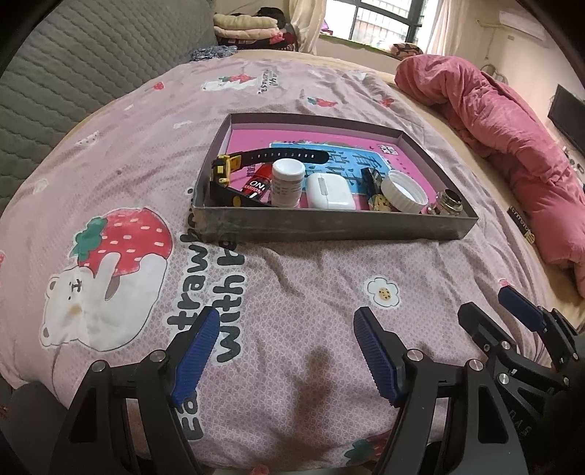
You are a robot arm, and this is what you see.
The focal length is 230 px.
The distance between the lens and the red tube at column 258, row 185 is 21.3 cm.
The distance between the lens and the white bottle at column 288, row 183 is 17.6 cm.
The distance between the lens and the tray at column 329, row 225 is 18.5 cm.
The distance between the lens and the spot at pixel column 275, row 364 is 13.6 cm.
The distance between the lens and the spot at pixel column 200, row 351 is 8.6 cm.
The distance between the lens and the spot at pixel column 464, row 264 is 20.1 cm.
